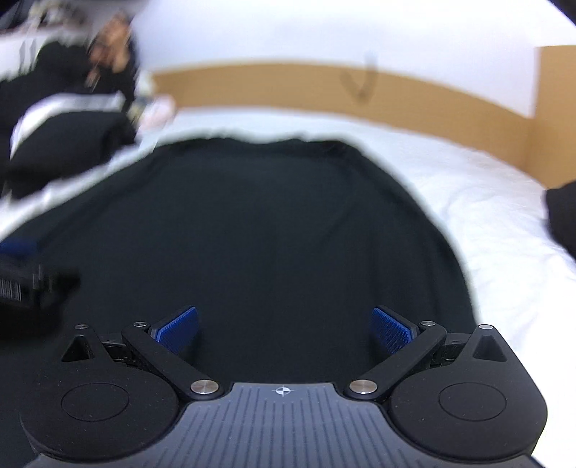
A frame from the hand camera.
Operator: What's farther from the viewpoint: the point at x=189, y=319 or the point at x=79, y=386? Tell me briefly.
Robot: the point at x=189, y=319
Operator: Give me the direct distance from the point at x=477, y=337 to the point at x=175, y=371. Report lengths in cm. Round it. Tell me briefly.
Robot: Close to 10cm.
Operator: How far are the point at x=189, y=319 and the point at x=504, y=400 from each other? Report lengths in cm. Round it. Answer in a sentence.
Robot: That's roughly 13cm.
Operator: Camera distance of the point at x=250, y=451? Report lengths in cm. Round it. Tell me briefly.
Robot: Approximately 4cm.
